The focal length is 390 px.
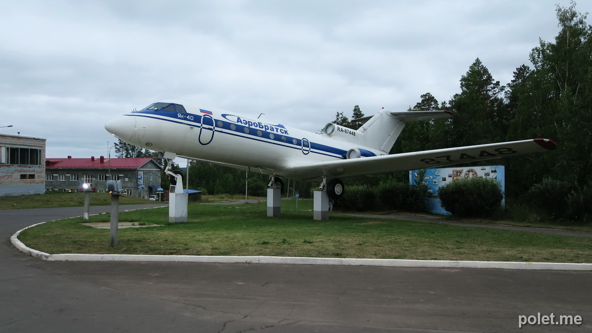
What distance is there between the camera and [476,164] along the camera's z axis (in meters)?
25.6

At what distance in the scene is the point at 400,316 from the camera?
4.38 m

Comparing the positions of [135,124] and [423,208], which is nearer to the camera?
[135,124]

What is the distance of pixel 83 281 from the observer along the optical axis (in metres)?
5.85

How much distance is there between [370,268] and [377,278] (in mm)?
657

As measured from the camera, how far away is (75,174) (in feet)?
189

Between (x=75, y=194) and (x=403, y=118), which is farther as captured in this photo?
(x=75, y=194)

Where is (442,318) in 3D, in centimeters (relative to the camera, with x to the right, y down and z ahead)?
(161, 166, 429)

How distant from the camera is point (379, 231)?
11906 mm

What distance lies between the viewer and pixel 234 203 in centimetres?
4156

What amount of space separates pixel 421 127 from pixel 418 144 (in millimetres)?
3638

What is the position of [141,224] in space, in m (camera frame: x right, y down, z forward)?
(-5.42, 2.02, 13.74)

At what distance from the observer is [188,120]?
13.7 m

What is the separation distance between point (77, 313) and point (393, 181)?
2994cm

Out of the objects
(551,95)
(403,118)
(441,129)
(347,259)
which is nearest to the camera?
(347,259)

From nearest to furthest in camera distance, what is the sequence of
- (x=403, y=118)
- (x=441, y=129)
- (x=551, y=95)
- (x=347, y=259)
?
(x=347, y=259)
(x=403, y=118)
(x=551, y=95)
(x=441, y=129)

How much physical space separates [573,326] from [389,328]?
6.47 ft

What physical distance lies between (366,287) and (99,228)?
31.9 feet

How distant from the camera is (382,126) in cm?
2077

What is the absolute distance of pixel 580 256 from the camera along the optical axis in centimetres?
763

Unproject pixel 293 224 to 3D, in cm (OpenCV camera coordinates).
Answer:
(-9, 211, 1438)

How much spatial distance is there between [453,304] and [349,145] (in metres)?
15.1

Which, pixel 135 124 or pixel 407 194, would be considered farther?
pixel 407 194
